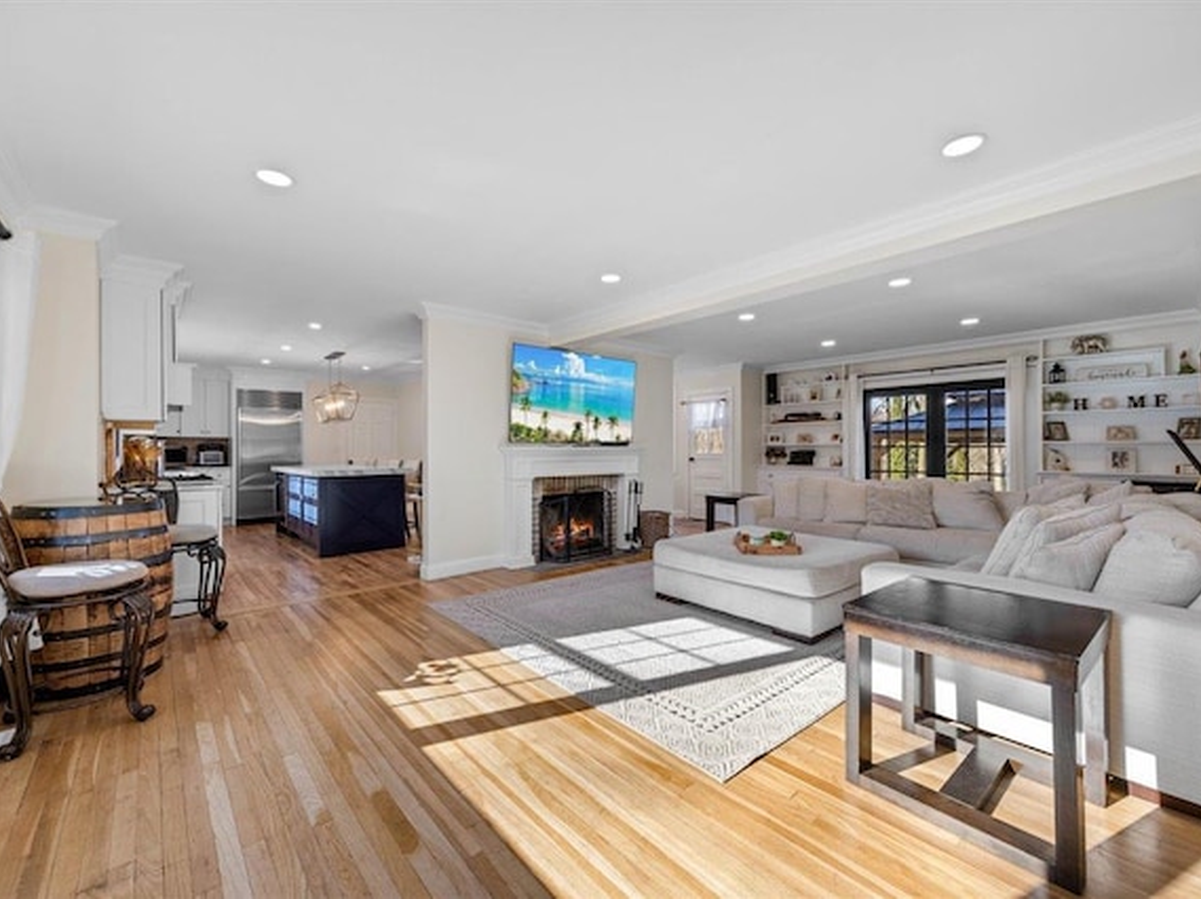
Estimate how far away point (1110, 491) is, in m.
3.709
